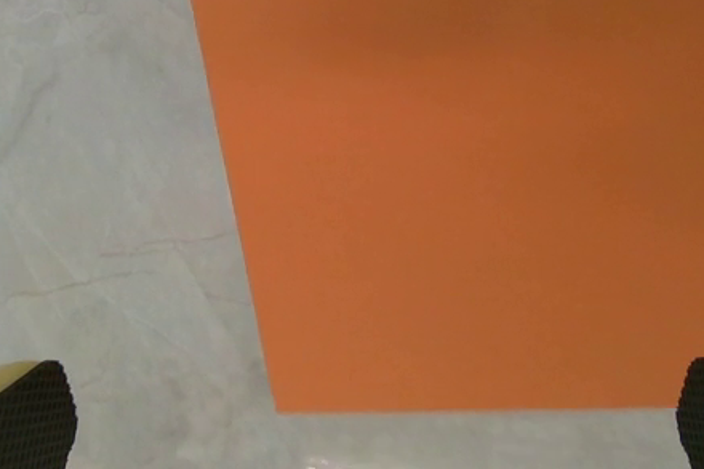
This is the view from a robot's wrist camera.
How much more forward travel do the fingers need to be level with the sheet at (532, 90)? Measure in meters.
Approx. 0.056 meters.
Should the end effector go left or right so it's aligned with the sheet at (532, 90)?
I'm going with right.
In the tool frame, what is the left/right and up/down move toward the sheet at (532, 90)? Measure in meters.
Move the gripper 0.033 meters right and 0.026 meters up.
